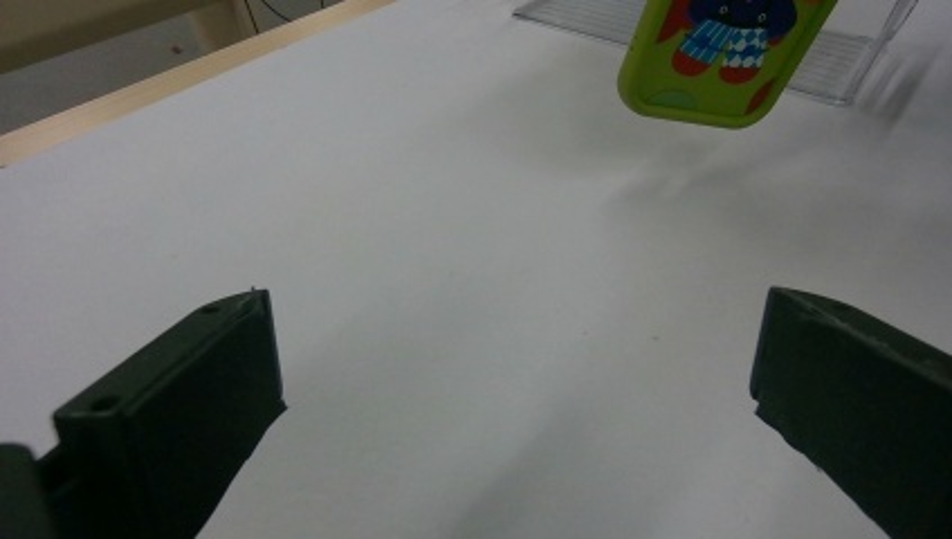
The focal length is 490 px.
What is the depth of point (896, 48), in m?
0.334
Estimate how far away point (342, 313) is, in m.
0.206
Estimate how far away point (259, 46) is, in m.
0.413
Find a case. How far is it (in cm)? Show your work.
Position in the image: (719, 57)
Edges: (623, 64), (798, 64)
Size in the image = 798 - 623 = 175 px
Physical size ≈ 7.7 cm
Depth = focal length · physical size / size in the image = 490 · 7.7 / 175 = 21.6 cm
